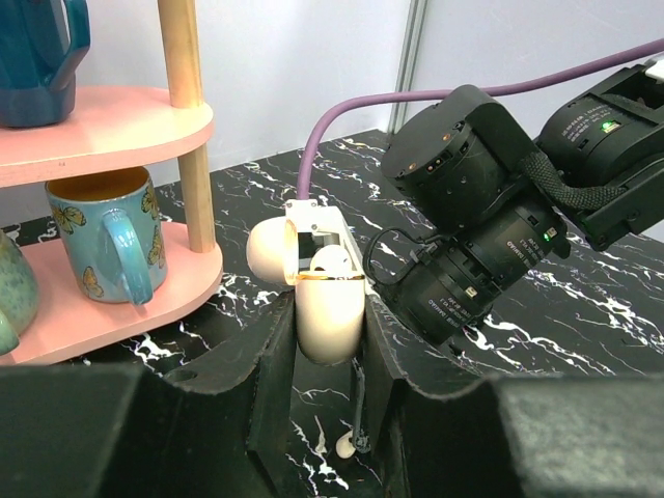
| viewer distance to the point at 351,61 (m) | 0.823 |
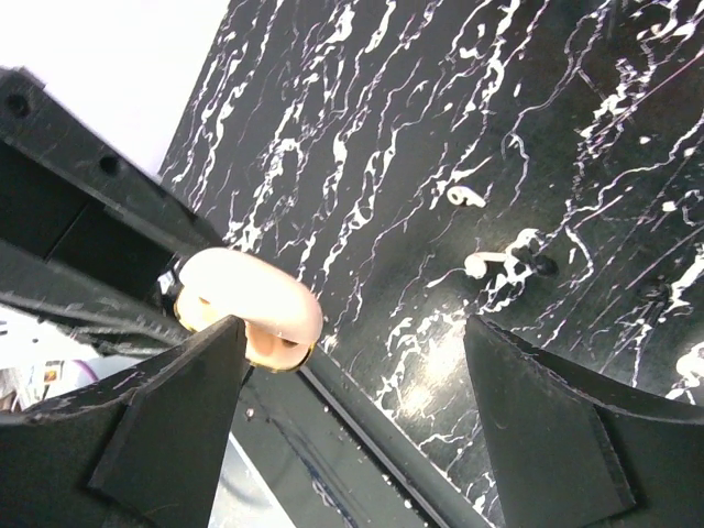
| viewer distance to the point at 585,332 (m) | 0.297 |
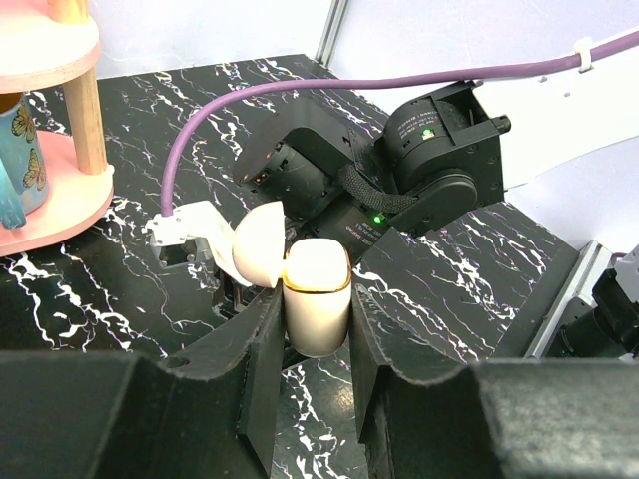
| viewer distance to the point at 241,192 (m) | 0.545 |
